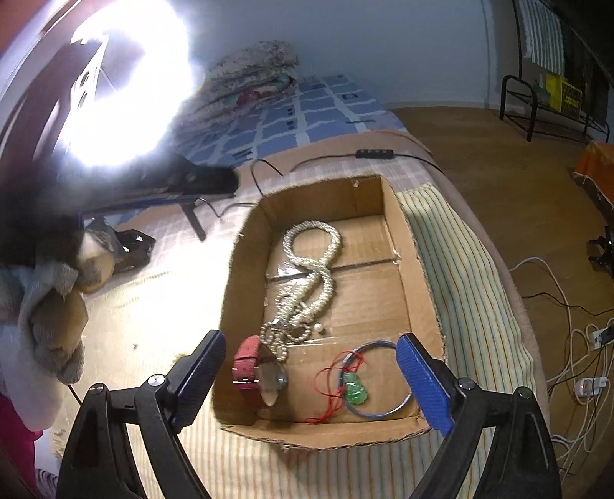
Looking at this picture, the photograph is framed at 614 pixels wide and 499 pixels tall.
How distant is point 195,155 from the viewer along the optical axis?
2.400ft

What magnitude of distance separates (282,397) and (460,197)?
370 millimetres

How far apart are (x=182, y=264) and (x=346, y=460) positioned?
1.180 feet

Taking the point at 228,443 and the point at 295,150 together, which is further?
the point at 295,150

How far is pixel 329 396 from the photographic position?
189 mm

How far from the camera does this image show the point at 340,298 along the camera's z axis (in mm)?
244

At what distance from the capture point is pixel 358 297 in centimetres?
23.9

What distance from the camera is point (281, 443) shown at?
12.6cm

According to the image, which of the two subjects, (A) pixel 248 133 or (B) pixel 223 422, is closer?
(B) pixel 223 422

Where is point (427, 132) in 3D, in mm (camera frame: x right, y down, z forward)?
(649, -739, 1024)

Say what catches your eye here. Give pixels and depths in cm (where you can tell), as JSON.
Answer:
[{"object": "small black pouch", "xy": [134, 246], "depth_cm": 38.1}, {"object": "shallow cardboard box", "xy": [395, 215], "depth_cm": 23.4}, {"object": "bright ring light", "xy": [127, 77]}, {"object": "red-strap watch", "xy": [253, 370], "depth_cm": 16.4}, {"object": "thin blue bangle", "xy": [378, 416]}, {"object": "thick pearl rope necklace", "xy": [313, 261]}]

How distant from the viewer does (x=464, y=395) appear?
0.060 meters

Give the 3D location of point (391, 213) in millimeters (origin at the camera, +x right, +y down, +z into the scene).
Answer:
(93, -61, 251)

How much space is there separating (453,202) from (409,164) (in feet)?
0.344

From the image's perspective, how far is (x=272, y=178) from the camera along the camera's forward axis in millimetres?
429

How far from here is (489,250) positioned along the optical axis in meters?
0.243

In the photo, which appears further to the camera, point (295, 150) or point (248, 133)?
point (248, 133)

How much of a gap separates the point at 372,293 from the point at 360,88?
950 mm
